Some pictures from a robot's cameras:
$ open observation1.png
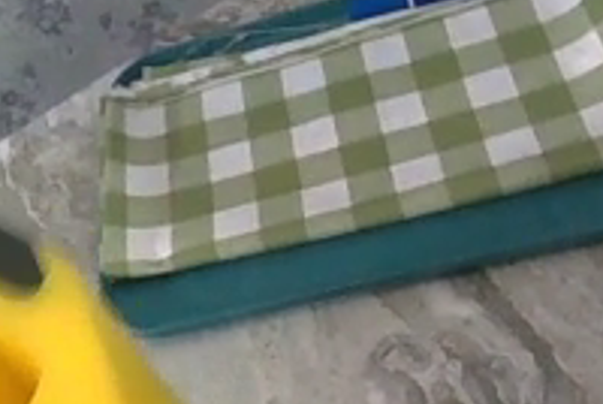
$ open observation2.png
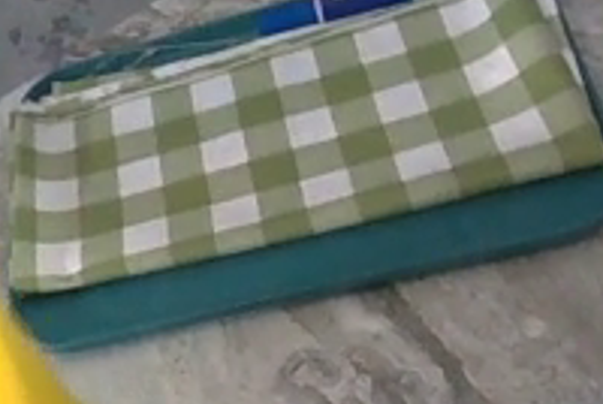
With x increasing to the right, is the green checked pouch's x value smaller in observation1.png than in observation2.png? no
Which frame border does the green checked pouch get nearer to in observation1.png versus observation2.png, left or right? right
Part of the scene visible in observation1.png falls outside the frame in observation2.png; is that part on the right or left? left
